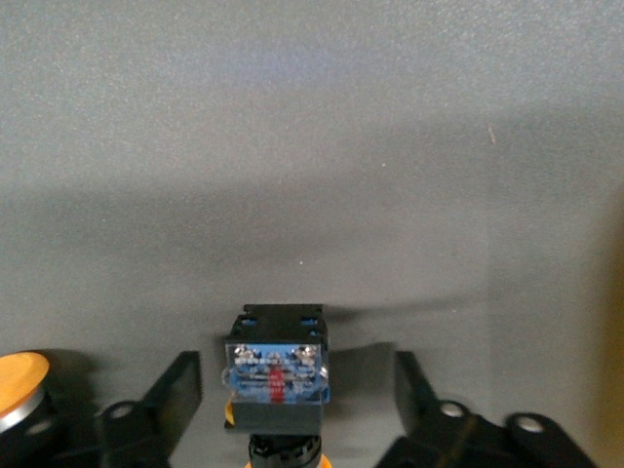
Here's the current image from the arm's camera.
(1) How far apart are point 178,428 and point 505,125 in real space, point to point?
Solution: 15.5 cm
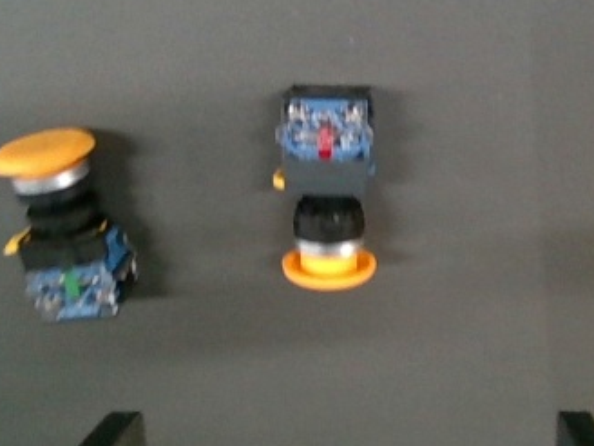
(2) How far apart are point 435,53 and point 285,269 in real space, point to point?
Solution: 10.8 cm
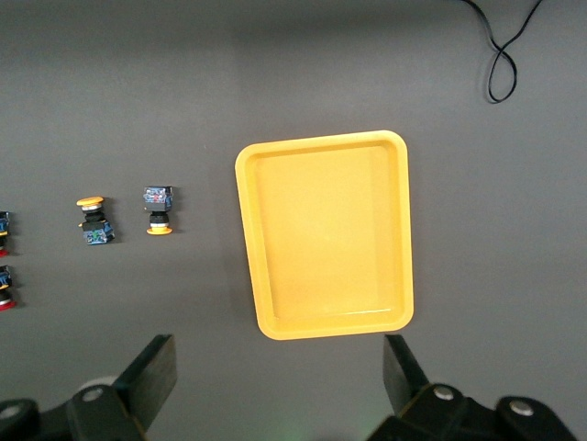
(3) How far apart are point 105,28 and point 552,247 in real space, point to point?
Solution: 80.3 cm
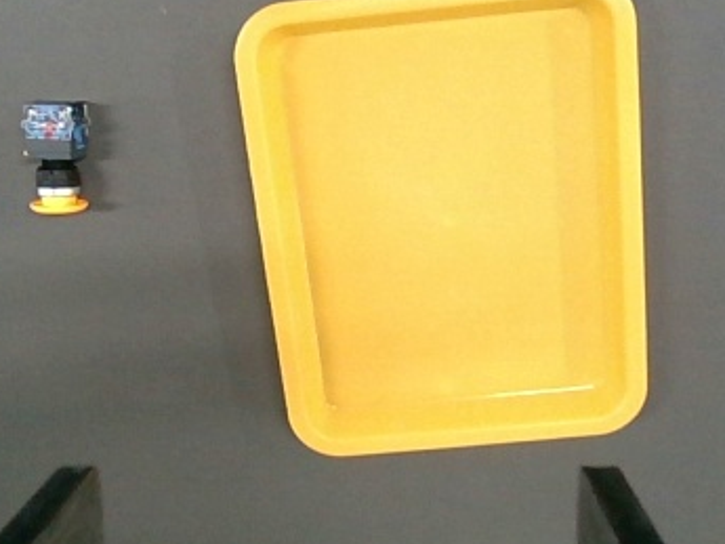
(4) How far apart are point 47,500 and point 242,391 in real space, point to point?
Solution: 51.1 cm
